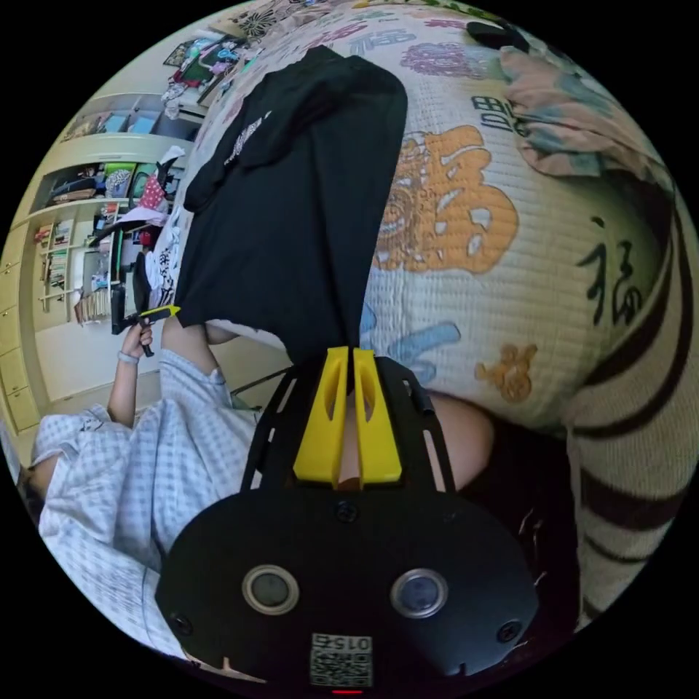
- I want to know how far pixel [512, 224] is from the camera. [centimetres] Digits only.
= 11.0
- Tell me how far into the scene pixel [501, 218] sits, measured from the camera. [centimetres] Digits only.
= 11.4
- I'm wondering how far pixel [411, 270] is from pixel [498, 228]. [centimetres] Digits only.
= 8.4
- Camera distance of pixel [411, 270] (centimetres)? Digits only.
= 16.8
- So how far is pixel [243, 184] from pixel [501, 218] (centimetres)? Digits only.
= 39.4
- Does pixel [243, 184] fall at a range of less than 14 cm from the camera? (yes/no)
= no
